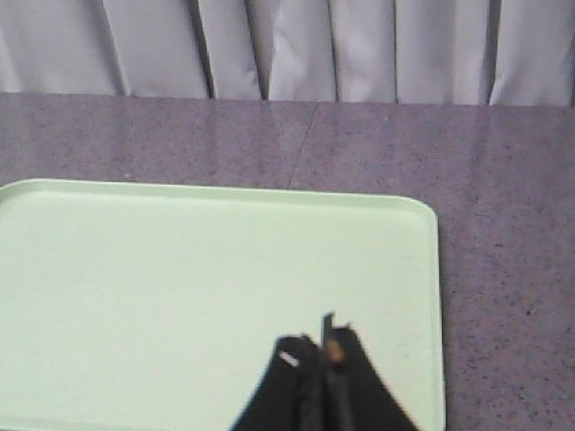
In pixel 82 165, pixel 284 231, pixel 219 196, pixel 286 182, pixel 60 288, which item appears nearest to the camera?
pixel 60 288

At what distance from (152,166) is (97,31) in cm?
24.0

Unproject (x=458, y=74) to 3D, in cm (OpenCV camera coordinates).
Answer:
(19.3, -16.0, 74.9)

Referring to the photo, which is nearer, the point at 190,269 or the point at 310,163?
the point at 190,269

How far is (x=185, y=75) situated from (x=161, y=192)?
10.24 inches

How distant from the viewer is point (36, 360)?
1.376 ft

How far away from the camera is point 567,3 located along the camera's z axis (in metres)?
0.69

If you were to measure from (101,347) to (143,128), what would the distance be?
358 millimetres

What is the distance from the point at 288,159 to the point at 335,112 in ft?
0.41

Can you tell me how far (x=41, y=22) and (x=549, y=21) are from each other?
572mm

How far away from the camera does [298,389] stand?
0.09 metres

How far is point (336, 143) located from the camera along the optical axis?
26.64 inches

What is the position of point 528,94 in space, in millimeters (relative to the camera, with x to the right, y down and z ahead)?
(269, -135, 743)

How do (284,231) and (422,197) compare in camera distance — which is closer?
(284,231)

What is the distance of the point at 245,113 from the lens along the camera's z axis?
2.474 feet

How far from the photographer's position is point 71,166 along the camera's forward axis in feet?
2.16

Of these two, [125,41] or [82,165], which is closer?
[82,165]

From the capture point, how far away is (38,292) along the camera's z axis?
47.6 centimetres

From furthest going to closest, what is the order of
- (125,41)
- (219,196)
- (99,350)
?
(125,41), (219,196), (99,350)

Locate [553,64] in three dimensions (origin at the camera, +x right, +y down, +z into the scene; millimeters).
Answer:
(290, -164, 723)

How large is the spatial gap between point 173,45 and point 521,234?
1.504 feet

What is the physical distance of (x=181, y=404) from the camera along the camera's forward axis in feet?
1.25

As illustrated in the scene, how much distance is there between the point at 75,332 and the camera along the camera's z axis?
0.44 m
